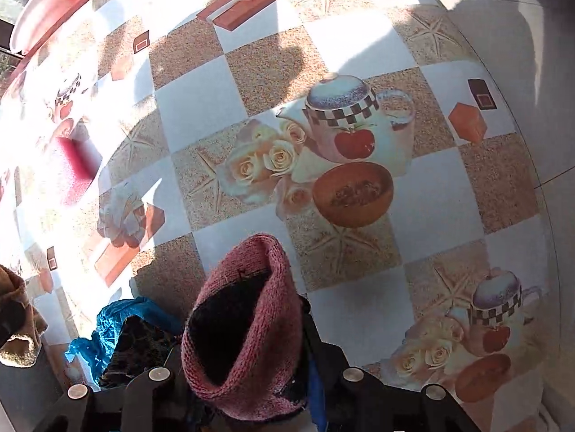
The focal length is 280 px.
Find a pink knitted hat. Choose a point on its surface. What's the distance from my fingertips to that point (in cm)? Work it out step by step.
Where the fingertips would meet: pixel (259, 326), depth ≈ 12.9 cm
Pink knitted hat: pixel (242, 307), depth ≈ 9.3 cm
Ahead = object depth - fingertip depth = 9.3 - 12.9 = -3.6 cm
Right of the fingertips ≈ -0.6 cm
Down from the fingertips ≈ -1.7 cm
Distance = √(ahead² + right² + down²) = √((-3.6)² + (-0.6)² + (-1.7)²) = 4.0 cm
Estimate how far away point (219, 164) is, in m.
0.186
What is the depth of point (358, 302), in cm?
16.9
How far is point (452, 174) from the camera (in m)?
0.144
